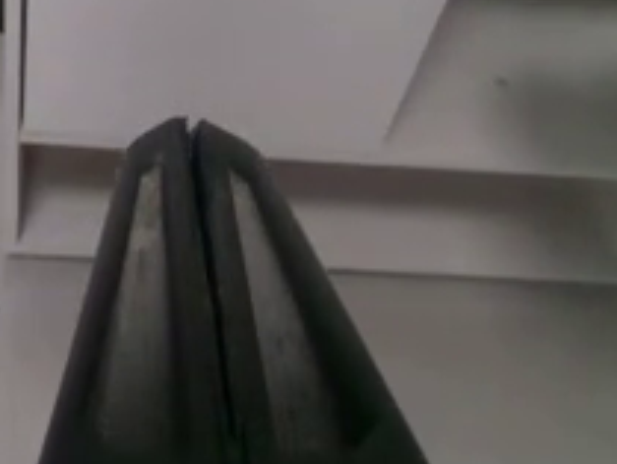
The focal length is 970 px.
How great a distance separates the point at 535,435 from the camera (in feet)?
2.48

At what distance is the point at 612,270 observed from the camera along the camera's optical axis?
848 millimetres

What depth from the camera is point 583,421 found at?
0.78 meters

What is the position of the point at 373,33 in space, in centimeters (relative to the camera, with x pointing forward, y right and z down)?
(58.6, 3.5, -11.7)

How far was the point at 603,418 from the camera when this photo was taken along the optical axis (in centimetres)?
78.2

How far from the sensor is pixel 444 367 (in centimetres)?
76.8

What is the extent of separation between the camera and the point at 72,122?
596 mm

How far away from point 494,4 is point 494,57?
0.06 meters

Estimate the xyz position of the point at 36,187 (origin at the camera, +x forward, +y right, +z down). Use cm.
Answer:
(73.4, -21.5, -3.4)

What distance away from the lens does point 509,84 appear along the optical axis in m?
0.75

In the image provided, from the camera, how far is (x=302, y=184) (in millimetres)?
794

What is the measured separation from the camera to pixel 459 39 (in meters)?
0.76

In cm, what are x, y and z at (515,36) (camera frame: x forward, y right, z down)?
(78.1, 15.3, -15.0)

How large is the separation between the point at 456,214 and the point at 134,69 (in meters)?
0.35

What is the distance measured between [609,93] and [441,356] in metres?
0.23
